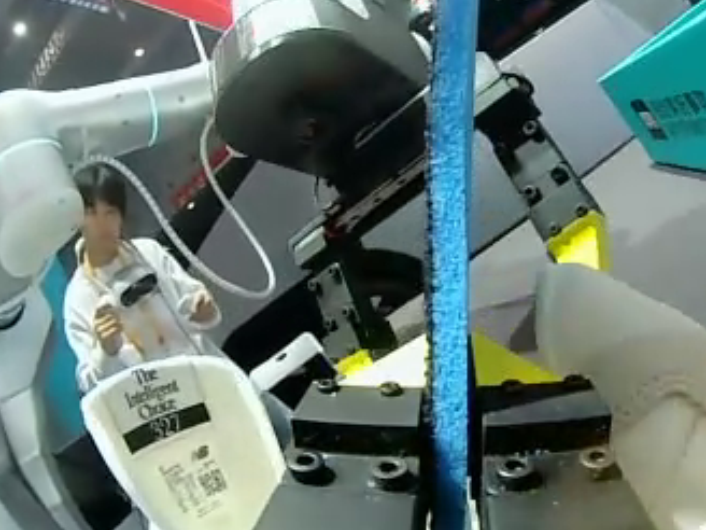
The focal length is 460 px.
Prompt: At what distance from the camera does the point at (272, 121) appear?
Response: about 16.7 centimetres

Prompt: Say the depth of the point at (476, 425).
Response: about 8.7 centimetres

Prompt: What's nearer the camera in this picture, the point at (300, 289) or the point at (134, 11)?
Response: the point at (300, 289)

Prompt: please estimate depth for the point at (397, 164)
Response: about 19.9 centimetres

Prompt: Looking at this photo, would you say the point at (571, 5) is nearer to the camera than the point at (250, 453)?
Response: no

